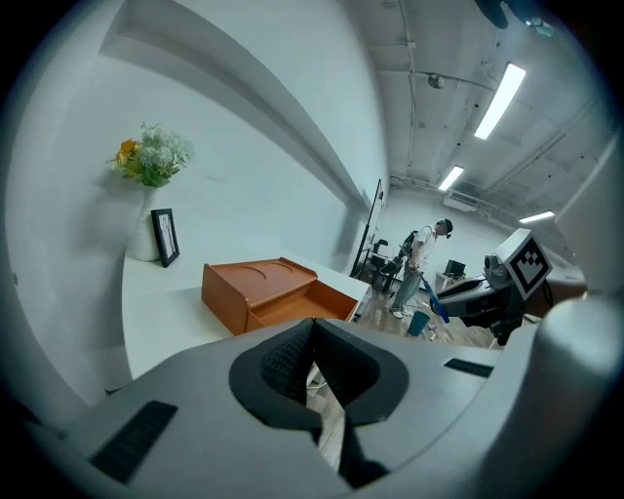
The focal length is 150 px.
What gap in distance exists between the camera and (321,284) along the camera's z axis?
0.42m

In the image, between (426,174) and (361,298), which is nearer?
(361,298)

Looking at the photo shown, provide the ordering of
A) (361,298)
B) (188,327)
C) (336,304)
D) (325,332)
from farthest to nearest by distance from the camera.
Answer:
(361,298)
(336,304)
(188,327)
(325,332)

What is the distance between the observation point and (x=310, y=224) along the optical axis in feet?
4.72

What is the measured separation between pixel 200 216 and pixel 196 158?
25.5 cm

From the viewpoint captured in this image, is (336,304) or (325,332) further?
(336,304)

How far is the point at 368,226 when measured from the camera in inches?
78.07

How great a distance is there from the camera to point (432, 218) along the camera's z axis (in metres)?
4.73

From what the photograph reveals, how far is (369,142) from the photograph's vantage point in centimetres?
180.1

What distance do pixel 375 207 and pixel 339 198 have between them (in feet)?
2.32

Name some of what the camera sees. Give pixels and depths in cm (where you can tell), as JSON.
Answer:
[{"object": "person", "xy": [425, 256]}, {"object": "container", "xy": [263, 292], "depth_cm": 28.1}]

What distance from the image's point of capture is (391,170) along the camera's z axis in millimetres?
4524

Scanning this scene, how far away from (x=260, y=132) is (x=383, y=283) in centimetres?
472.2

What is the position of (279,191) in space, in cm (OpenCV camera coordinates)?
(-24.7, -39.3, 95.3)

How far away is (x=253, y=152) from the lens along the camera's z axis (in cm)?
68.6

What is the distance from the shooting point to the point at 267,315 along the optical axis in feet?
1.02

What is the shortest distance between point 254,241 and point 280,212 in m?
0.28

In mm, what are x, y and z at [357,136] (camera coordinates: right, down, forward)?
(468, -1261, 1390)
